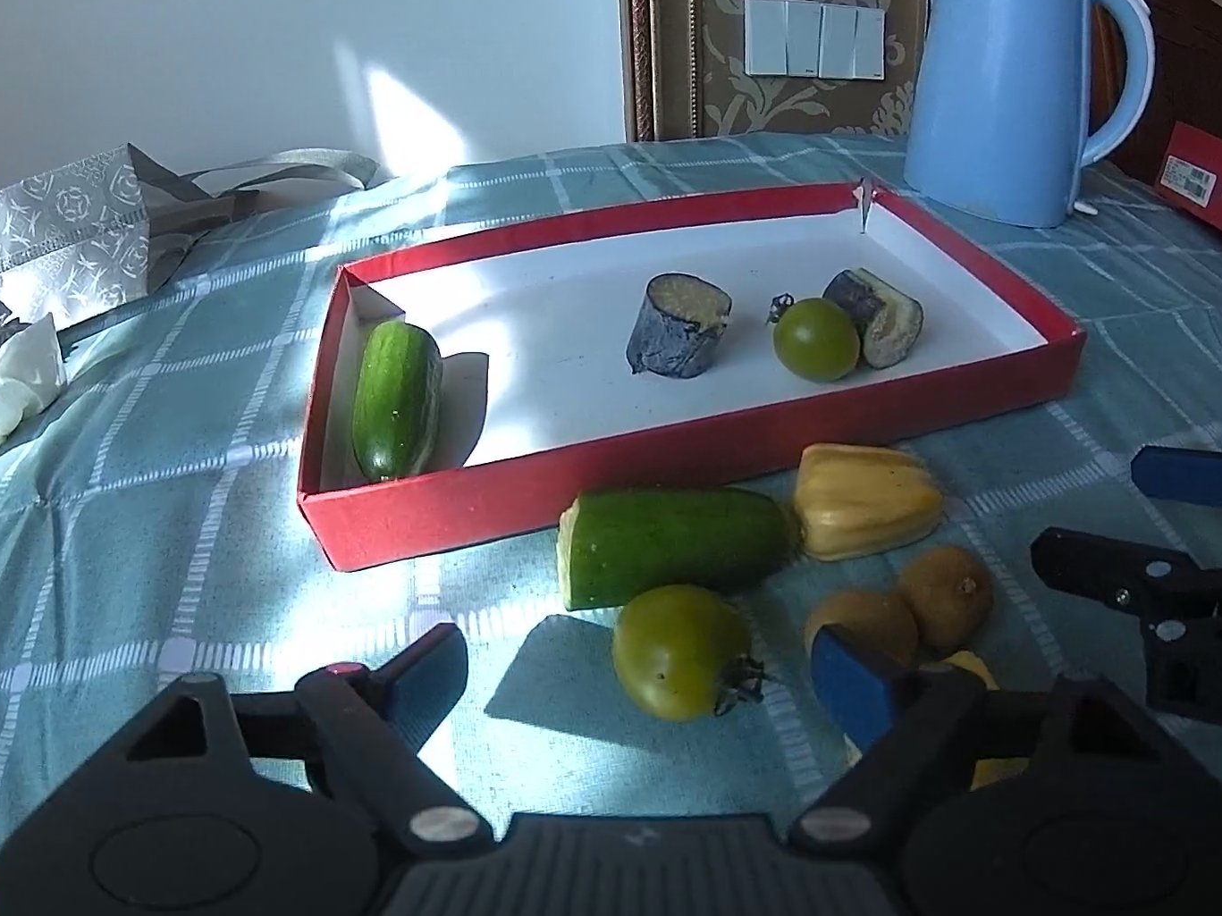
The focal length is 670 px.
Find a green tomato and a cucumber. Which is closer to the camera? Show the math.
Green tomato: pixel (813, 338), depth ≈ 25.1 cm
Cucumber: pixel (625, 543), depth ≈ 17.4 cm
Comparison: 17.4 < 25.1
Closer to the camera: cucumber
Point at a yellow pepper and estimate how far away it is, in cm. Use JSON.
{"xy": [858, 499], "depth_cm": 19.2}
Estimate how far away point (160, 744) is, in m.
0.069
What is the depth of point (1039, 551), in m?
0.168
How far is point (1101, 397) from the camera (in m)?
0.267
